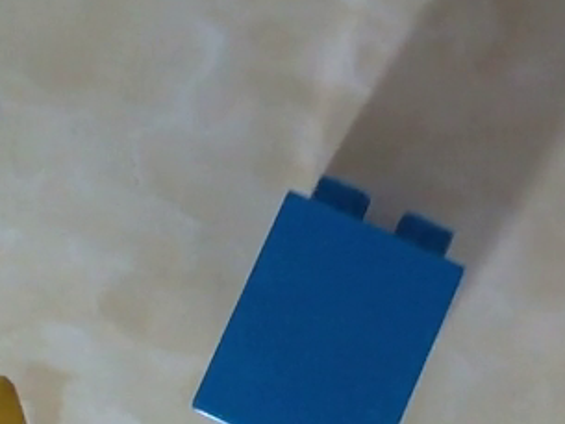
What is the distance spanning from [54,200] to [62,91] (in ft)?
0.076

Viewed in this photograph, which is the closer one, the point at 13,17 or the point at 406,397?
the point at 406,397

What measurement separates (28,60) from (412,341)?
101 millimetres

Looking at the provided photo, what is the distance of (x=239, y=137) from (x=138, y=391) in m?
0.055

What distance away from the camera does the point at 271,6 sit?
15.4cm

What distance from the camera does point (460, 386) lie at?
14.7 centimetres

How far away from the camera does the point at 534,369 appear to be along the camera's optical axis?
0.475 ft

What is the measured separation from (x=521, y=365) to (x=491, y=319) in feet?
0.036

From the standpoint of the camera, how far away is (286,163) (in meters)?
0.153

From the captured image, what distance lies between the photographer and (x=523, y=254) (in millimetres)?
146

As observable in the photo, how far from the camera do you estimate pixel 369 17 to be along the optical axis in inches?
5.95

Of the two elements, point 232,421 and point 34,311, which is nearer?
point 232,421

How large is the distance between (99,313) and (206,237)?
0.027 meters

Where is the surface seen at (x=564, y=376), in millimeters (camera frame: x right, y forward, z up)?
(57, 144, -33)

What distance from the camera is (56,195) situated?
159 millimetres

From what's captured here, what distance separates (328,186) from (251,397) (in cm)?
3.7

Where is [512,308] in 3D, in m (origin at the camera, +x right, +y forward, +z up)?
(0.047, 0.146, -0.020)

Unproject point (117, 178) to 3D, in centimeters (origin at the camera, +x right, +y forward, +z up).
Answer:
(-3.4, 15.8, 0.7)

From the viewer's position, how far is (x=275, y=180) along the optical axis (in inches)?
6.03

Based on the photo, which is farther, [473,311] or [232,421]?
[473,311]

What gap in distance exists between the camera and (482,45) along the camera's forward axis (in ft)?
0.484
